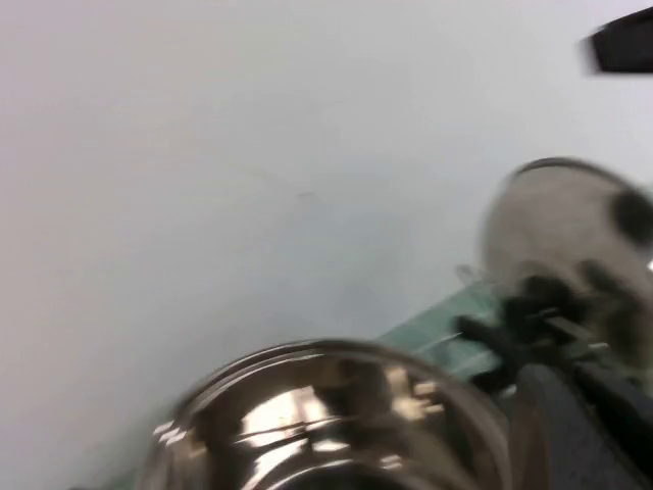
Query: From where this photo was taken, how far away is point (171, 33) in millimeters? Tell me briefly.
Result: Judging by eye, point (171, 33) is 439 mm from the camera.
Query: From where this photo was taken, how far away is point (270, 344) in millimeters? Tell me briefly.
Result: Judging by eye, point (270, 344) is 604 mm from the camera.
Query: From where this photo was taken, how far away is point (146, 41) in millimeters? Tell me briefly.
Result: Judging by eye, point (146, 41) is 431 mm from the camera.
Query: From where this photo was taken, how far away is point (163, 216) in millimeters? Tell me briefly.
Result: Judging by eye, point (163, 216) is 487 mm from the camera.
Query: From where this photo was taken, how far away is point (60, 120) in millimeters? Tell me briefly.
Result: Judging by eye, point (60, 120) is 416 mm from the camera.
